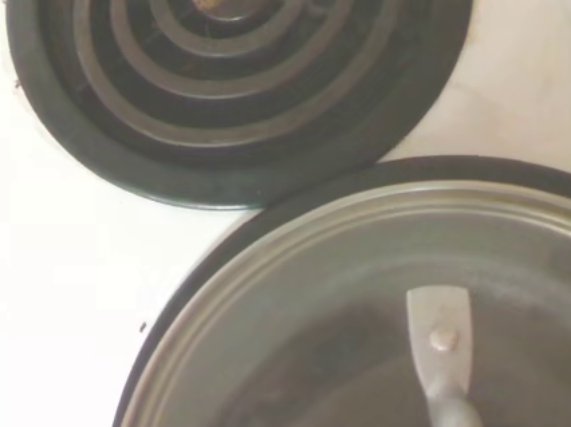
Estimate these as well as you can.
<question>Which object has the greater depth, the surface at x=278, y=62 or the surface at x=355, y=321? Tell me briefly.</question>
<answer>the surface at x=278, y=62</answer>
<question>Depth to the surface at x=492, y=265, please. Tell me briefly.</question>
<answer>Approximately 27.8 centimeters.</answer>
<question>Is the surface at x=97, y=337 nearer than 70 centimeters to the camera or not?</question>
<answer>Yep.</answer>
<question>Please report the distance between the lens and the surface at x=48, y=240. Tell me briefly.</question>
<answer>32.7 centimeters, roughly.</answer>
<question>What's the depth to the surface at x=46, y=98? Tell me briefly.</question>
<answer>About 33.8 centimeters.</answer>
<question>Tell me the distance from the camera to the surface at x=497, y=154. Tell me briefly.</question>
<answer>32.0 centimeters from the camera.</answer>
